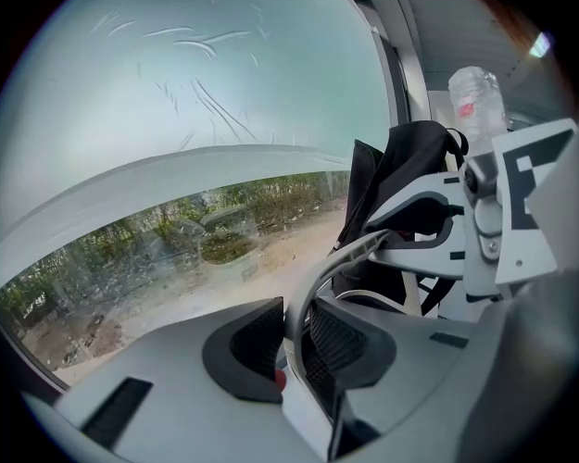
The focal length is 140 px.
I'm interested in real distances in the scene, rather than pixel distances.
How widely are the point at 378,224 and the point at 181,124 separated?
0.244 metres

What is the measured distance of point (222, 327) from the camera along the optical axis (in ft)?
0.189

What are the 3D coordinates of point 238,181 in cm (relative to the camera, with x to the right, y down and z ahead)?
(-6.7, -6.5, 17.2)

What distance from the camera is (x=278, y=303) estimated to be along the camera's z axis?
0.090 meters

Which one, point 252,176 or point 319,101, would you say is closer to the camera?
point 252,176

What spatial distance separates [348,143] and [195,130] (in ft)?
1.224

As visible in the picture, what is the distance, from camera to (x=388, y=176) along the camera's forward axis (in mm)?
195

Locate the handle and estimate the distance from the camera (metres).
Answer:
(297,304), 0.092 metres

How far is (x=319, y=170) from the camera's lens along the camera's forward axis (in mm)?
275

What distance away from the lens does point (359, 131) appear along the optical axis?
14.71 inches

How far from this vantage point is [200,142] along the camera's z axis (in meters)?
0.127

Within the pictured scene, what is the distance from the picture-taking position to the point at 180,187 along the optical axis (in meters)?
0.127

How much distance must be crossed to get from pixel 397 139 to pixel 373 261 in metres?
0.230

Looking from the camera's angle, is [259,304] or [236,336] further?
[259,304]

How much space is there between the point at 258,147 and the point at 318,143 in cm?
14.2

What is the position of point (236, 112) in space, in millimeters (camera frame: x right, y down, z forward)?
(-68, -151, 140)

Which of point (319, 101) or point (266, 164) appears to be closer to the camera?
point (266, 164)

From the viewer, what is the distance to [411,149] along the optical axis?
0.179m
